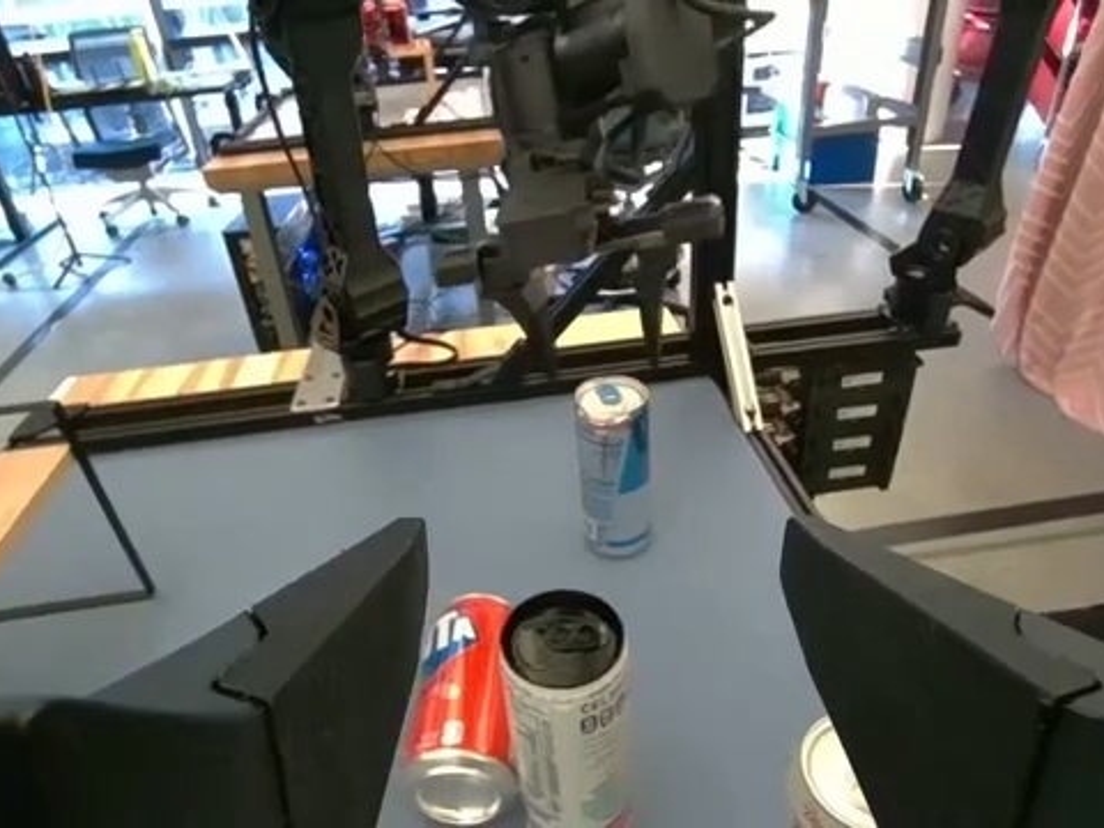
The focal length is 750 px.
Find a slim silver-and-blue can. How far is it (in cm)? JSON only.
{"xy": [612, 468], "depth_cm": 52.6}
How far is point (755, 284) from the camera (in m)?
2.765
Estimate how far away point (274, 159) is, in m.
1.577
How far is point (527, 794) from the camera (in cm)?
35.0
